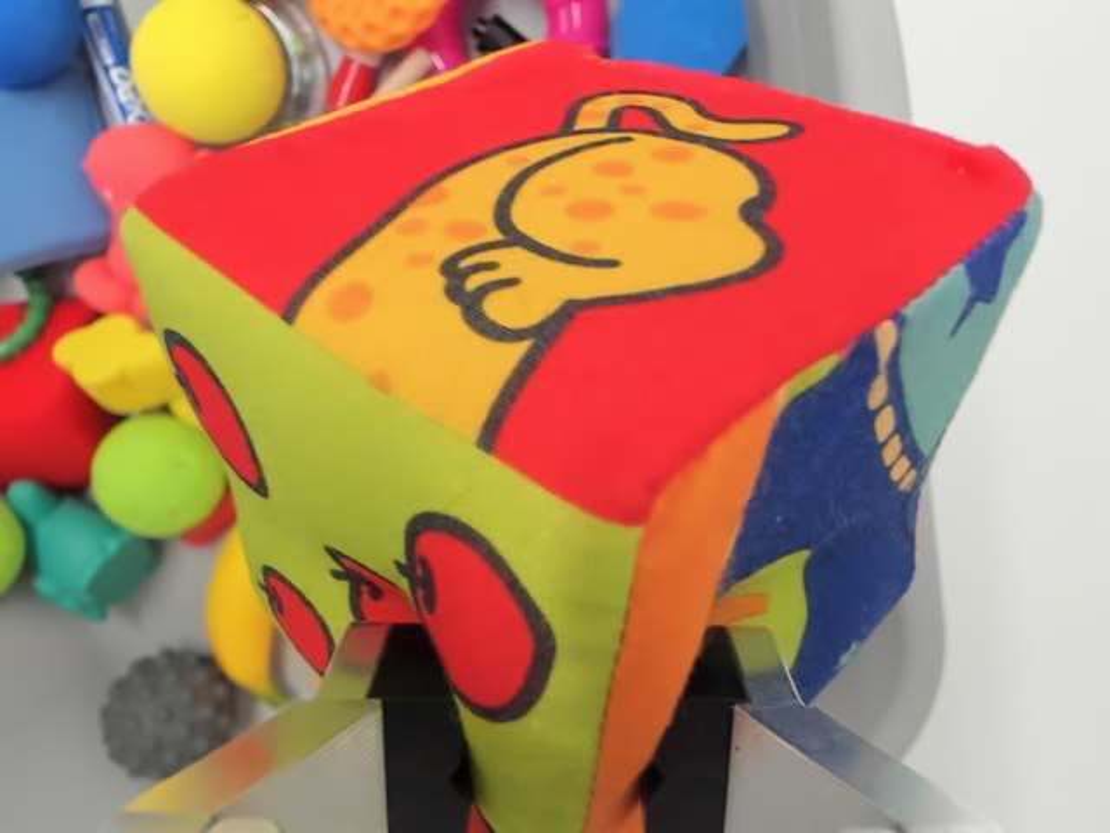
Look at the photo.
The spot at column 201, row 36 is 0.8 in above the table.
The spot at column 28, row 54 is 0.7 in above the table.
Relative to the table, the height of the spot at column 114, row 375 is 0.9 in.
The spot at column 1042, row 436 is 0.0 in above the table.
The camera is 16.1 in above the table.
